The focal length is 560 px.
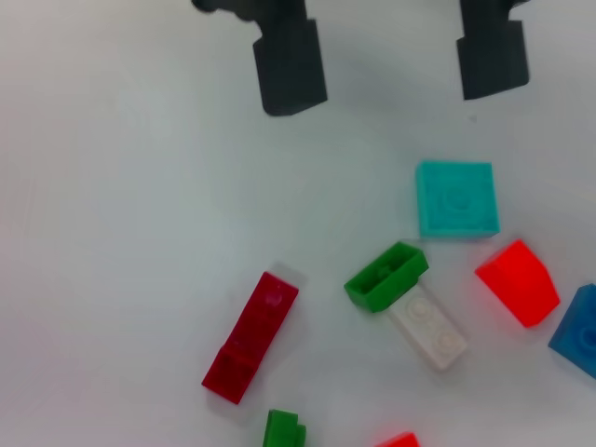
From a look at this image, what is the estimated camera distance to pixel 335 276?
23.5 centimetres

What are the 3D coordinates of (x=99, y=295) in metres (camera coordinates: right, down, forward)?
(-0.079, 0.027, 0.221)

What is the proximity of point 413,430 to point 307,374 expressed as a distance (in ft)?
0.150

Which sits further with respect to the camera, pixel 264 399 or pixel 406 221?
pixel 406 221

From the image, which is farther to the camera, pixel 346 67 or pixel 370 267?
pixel 346 67

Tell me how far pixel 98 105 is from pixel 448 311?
0.568 feet

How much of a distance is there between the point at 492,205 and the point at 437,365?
7.3 centimetres

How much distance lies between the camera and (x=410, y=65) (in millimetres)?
272

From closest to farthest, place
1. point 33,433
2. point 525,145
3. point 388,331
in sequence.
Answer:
point 33,433 < point 388,331 < point 525,145

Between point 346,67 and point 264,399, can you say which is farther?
point 346,67

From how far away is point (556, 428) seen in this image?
228 millimetres

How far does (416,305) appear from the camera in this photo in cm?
22.6

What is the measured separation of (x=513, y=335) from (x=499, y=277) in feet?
0.089

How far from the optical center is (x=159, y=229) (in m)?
0.232

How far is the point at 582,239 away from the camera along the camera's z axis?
255 mm

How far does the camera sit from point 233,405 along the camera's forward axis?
214 mm

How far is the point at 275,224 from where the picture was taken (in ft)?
0.783

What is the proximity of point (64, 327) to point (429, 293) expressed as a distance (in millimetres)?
146

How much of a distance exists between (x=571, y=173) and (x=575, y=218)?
0.022m

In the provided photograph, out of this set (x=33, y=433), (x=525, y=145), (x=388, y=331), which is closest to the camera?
(x=33, y=433)

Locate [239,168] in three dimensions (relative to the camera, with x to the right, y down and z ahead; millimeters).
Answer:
(-28, -26, 245)

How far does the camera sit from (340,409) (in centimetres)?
21.9

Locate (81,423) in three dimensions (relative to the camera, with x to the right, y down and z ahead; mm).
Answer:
(-80, 71, 206)
